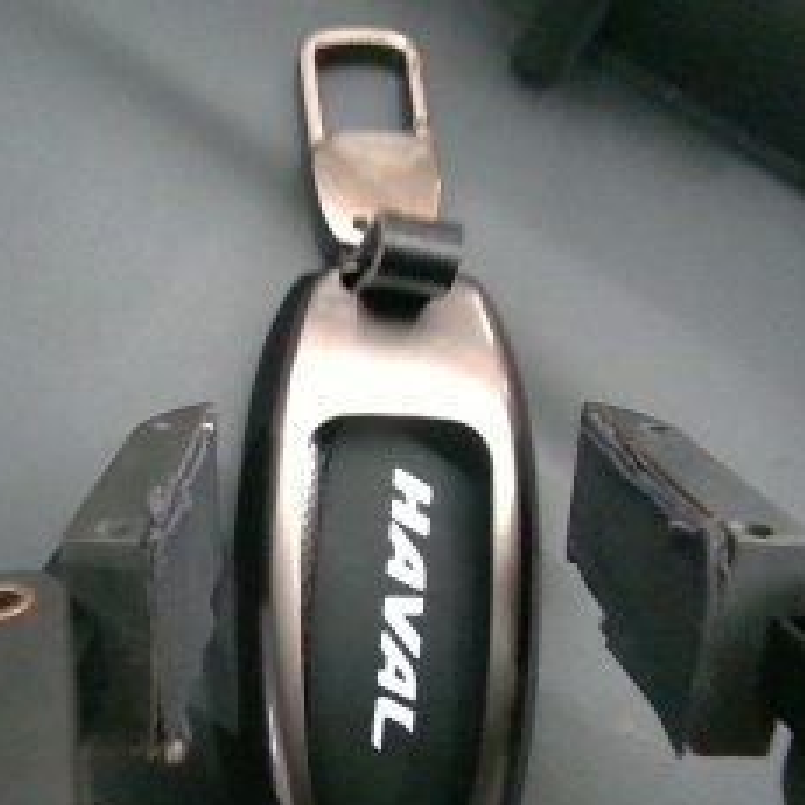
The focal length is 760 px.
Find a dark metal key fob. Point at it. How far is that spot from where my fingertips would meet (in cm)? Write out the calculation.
Where the fingertips would meet: at (390, 477), depth: about 11.2 cm
Dark metal key fob: at (386, 481), depth: about 9.1 cm
Forward = object depth - fingertip depth = 9.1 - 11.2 = -2.1 cm
Right of the fingertips: about -0.2 cm
Down from the fingertips: about -0.1 cm
Straight-line distance = sqrt(forward^2 + right^2 + down^2) = sqrt((-2.1)^2 + (-0.2)^2 + (-0.1)^2) = 2.1 cm
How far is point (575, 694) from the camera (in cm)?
11.7
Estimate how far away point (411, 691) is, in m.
0.086
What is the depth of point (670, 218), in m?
0.135
